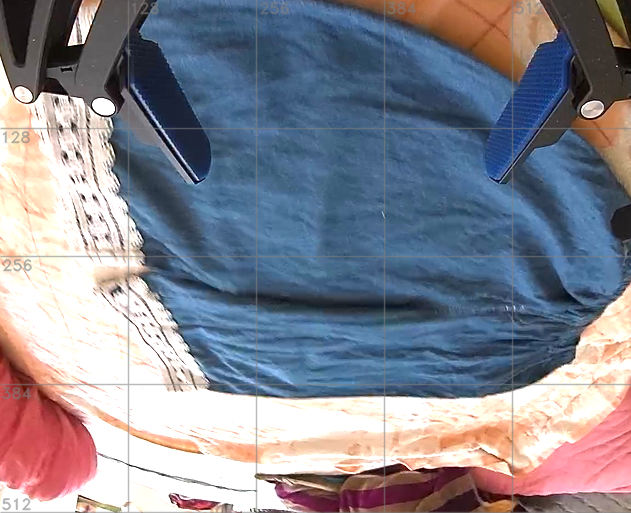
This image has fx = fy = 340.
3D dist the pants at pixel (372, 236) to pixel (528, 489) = 76.0 cm.
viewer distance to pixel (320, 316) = 27.0 cm.
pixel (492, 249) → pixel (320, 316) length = 14.3 cm.
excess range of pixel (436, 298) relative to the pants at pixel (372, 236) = 3.7 cm.
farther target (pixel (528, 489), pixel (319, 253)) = Pixel (528, 489).
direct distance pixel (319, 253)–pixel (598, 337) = 40.1 cm.
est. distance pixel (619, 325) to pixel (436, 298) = 29.9 cm.
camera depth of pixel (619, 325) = 29.7 cm.
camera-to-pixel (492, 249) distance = 22.0 cm.
